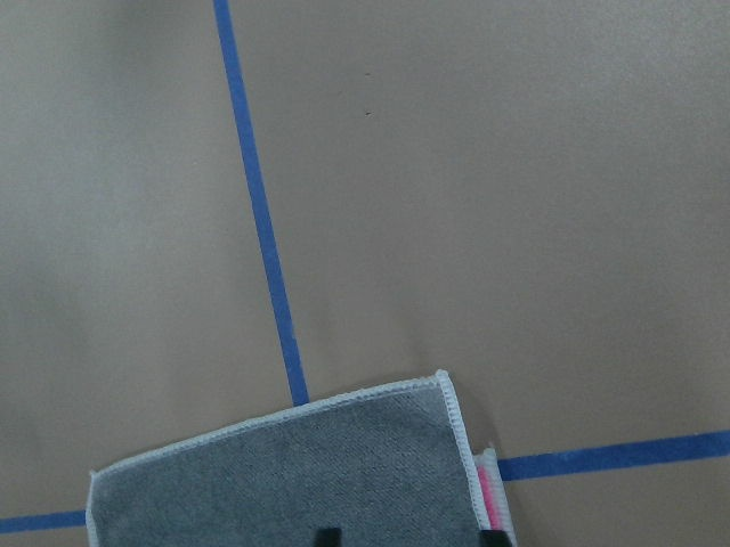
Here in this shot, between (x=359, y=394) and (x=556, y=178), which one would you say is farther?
(x=359, y=394)

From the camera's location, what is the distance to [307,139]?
0.29 m

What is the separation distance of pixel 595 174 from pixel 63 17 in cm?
37.1

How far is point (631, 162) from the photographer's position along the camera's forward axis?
0.23m

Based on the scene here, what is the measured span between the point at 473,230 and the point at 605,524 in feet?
0.46

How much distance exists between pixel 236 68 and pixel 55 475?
0.29 metres

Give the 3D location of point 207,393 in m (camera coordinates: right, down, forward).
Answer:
(-0.093, 0.072, 0.308)

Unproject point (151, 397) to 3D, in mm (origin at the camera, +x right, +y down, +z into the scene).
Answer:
(-132, 77, 323)

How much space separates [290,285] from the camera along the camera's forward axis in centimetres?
29.0

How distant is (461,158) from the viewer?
10.15 inches

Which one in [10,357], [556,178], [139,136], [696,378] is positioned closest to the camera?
[696,378]

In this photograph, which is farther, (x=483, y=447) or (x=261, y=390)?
(x=261, y=390)

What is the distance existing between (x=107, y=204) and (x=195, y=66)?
107 millimetres

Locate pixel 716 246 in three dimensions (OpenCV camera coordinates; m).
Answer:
(0.145, -0.010, 0.216)

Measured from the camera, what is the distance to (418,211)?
0.27m

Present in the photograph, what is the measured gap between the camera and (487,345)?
0.815ft

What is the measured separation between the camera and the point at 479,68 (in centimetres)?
25.7

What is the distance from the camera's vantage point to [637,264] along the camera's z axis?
0.743ft

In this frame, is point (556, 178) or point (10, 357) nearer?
point (556, 178)

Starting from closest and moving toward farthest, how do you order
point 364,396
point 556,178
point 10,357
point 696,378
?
point 696,378 < point 556,178 < point 364,396 < point 10,357

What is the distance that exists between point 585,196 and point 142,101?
0.898ft

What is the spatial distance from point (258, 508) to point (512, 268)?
187 mm

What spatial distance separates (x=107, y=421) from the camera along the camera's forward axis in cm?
33.6
